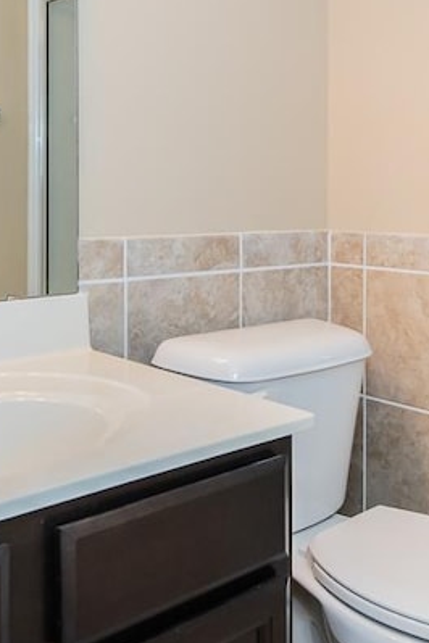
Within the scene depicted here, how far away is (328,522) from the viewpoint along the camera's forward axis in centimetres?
166

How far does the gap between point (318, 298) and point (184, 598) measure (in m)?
1.09

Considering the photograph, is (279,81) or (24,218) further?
(279,81)

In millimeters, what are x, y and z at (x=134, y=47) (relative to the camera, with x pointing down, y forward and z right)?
(-526, 1546, -153)

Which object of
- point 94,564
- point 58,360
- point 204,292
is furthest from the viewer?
point 204,292

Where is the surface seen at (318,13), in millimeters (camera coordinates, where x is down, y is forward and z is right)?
(-722, 1888, 243)

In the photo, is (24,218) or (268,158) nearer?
(24,218)

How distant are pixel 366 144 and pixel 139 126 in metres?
0.57

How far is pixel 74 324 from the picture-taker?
1.50 meters

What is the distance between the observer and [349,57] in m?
1.88

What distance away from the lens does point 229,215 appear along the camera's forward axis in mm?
1743

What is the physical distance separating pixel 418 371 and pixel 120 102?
33.6 inches

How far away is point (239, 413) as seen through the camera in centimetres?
110

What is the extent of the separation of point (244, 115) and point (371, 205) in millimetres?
362

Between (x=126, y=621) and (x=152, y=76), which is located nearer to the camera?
(x=126, y=621)

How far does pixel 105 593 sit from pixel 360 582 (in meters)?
0.58

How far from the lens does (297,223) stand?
189 cm

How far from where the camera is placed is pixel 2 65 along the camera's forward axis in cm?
138

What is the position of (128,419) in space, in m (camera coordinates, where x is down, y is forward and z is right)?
(0.13, 1.08, -0.11)

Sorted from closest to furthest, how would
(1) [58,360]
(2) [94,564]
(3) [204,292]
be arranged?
(2) [94,564] < (1) [58,360] < (3) [204,292]

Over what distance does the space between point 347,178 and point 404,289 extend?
11.9 inches

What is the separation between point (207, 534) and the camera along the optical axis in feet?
3.21

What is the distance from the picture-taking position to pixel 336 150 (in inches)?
75.9
